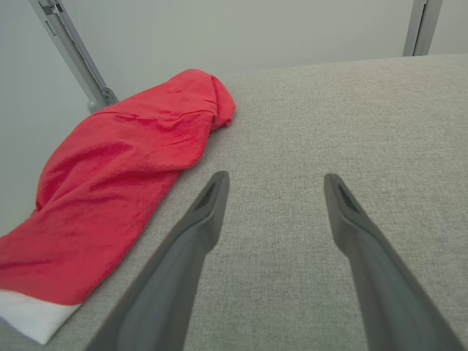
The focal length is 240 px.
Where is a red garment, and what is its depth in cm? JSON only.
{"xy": [114, 167], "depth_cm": 16.8}
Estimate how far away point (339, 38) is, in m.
0.675
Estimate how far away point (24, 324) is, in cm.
13.4
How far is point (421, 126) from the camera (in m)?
0.218
